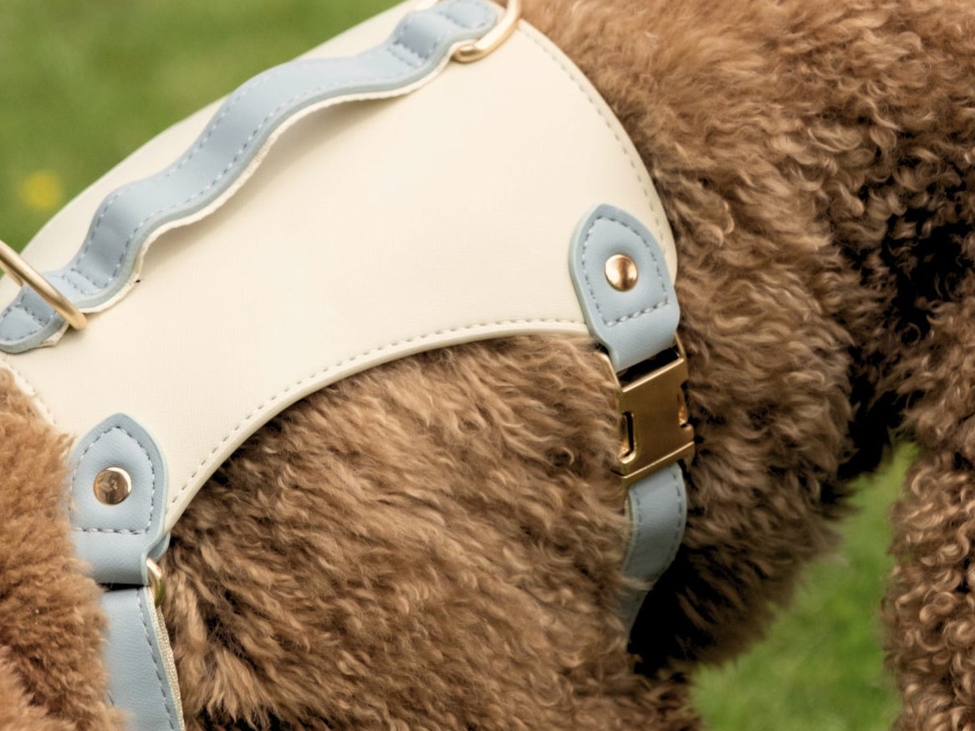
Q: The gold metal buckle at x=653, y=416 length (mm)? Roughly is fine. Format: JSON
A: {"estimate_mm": 46}
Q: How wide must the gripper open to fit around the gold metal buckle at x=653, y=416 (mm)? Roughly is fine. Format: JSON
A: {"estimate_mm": 23}
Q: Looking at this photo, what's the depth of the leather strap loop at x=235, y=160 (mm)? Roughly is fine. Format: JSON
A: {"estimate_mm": 714}
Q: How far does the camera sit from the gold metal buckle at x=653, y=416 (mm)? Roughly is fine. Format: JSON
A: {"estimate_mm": 719}
